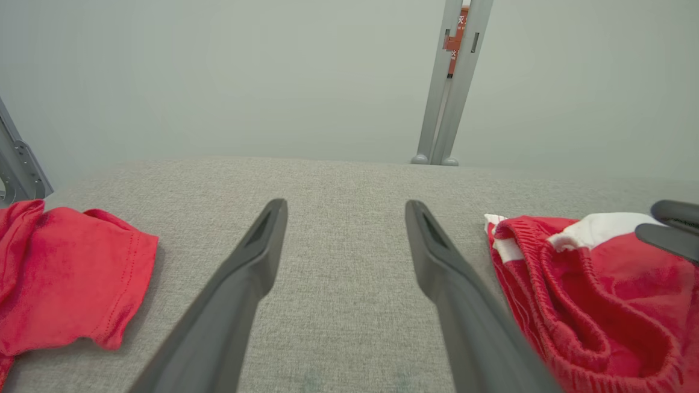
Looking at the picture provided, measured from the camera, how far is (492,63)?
57.1 centimetres

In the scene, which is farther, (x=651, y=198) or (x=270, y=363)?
(x=651, y=198)

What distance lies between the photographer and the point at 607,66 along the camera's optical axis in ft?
1.863

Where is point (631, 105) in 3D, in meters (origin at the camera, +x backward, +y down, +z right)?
(-0.610, -0.189, 0.586)

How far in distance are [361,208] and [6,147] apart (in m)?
0.952

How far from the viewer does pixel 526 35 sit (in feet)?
1.779

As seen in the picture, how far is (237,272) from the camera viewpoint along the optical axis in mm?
72

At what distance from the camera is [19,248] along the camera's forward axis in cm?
18.1

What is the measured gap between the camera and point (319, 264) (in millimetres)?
221

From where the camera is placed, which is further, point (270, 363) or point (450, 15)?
point (450, 15)

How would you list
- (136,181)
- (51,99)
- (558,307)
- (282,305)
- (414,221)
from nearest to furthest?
(414,221) → (558,307) → (282,305) → (136,181) → (51,99)

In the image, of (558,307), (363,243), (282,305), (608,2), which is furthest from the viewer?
(608,2)

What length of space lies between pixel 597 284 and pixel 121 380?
262 millimetres

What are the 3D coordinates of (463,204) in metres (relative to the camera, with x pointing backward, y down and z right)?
(-0.300, 0.007, 0.114)

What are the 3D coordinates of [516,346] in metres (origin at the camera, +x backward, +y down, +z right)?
(-0.060, 0.030, 0.033)

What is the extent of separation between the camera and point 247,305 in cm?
7.1

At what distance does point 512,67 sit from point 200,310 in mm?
677

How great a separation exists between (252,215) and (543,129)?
25.68 inches

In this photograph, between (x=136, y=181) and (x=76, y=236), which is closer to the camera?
(x=76, y=236)

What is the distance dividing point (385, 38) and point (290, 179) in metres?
0.387

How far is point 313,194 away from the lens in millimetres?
300

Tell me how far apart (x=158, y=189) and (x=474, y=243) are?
315 mm

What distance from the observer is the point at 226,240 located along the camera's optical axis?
0.238 meters
